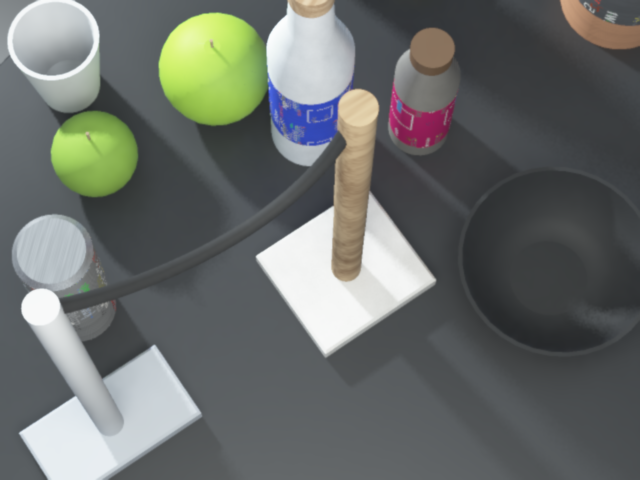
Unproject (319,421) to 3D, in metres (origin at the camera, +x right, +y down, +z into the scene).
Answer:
(0.000, 0.130, 1.082)

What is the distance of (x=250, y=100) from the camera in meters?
1.109

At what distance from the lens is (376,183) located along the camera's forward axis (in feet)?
3.743

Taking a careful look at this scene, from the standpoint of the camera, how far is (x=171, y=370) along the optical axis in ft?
3.540

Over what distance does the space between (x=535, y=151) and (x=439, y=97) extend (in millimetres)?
129

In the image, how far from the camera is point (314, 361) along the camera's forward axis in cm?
109.6

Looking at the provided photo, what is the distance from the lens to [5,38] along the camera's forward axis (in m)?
1.994

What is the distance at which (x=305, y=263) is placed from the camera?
3.622ft

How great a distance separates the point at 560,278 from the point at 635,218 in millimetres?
72

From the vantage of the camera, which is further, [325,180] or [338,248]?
[325,180]

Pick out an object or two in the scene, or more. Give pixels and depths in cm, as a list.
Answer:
- can (63,268): 97.7 cm
- bottle (308,78): 100.5 cm

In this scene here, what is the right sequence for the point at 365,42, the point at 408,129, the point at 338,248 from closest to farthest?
the point at 338,248
the point at 408,129
the point at 365,42

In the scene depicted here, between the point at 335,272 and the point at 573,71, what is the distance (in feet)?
0.838

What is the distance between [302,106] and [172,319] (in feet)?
0.623

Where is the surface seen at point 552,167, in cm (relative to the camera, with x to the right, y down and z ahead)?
(16.9, -5.3, 109.5)

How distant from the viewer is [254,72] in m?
1.101

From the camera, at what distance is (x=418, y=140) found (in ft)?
3.677

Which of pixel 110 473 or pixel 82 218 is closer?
pixel 110 473
